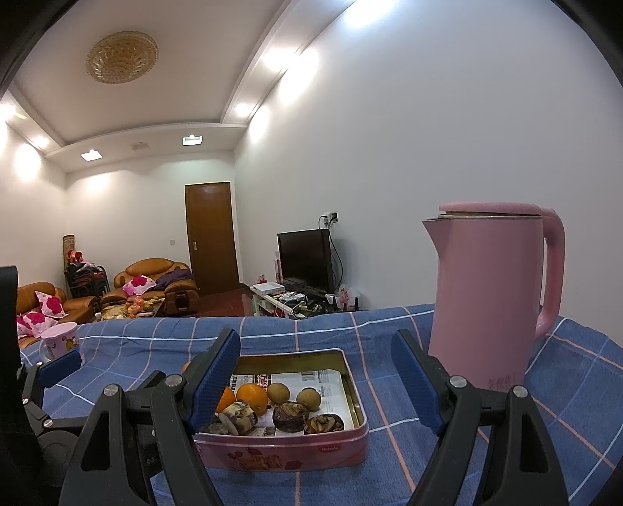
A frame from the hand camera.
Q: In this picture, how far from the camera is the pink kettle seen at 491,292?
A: about 17.0 cm
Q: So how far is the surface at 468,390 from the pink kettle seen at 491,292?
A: about 14.7 cm
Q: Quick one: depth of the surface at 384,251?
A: about 136.1 cm
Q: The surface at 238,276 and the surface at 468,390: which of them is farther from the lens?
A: the surface at 238,276
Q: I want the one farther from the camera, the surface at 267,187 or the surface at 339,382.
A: the surface at 267,187
